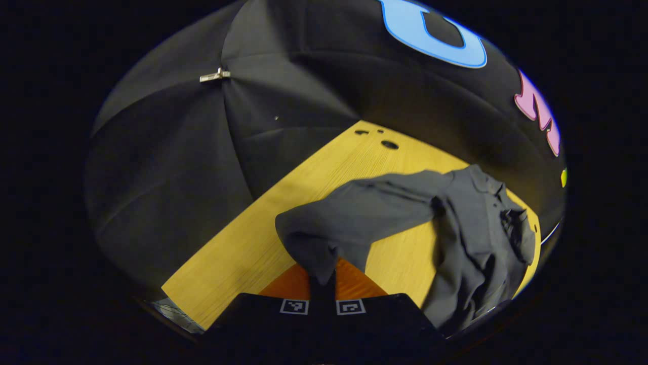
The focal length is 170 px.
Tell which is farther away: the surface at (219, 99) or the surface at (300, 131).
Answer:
the surface at (300, 131)
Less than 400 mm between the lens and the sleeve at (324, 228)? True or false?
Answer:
true
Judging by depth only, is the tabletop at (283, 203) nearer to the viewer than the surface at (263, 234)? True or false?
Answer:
false
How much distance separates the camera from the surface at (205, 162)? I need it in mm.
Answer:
438 mm
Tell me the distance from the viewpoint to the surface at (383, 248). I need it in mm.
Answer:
195 mm
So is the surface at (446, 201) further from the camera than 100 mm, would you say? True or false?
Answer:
true
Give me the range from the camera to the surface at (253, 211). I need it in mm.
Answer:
227 mm
